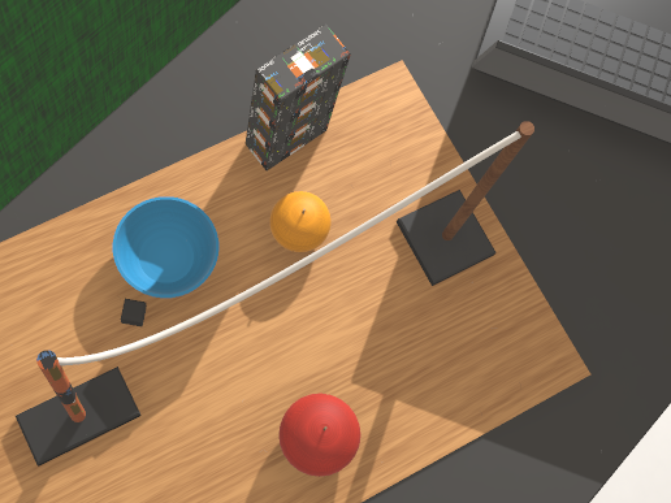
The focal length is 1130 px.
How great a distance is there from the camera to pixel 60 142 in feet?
5.790

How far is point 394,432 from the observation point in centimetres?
111.9

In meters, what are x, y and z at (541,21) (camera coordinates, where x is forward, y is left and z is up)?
(1.263, -0.230, 0.257)

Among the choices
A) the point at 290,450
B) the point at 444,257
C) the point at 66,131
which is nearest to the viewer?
the point at 290,450

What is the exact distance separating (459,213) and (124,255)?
13.07 inches

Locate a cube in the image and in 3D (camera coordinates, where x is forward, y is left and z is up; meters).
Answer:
(133,312), at (1.097, 0.197, -0.059)

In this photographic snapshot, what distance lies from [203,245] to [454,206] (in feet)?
0.866

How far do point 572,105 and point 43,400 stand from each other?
641mm

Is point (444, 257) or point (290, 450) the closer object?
point (290, 450)

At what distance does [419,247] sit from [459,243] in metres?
0.043

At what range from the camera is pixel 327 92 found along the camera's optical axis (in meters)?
1.084

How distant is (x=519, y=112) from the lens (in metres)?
1.241

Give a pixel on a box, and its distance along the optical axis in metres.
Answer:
(295, 96), 1.029 metres

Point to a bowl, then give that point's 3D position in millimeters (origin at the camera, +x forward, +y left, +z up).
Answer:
[165,247], at (1138, 171, 4)

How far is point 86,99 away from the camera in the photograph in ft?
5.644

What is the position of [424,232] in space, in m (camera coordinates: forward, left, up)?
(1.167, -0.092, 0.020)

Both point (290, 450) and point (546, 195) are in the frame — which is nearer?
point (290, 450)

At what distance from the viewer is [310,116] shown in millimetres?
1113

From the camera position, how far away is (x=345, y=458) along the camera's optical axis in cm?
104.8

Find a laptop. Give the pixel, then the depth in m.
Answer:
[630,44], 1.269 m

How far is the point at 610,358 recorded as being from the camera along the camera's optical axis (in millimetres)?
1173
